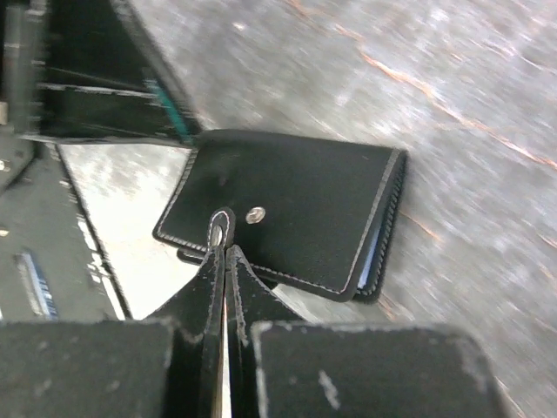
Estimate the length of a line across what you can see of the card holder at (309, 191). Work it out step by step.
Actual size ≈ 10.4 cm
Edge pixels: (179, 183), (391, 230)
Apparent size = √((391 − 179)² + (230 − 183)²) = 217 px
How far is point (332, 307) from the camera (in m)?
0.18
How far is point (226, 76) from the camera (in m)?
0.23
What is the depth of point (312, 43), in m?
0.20
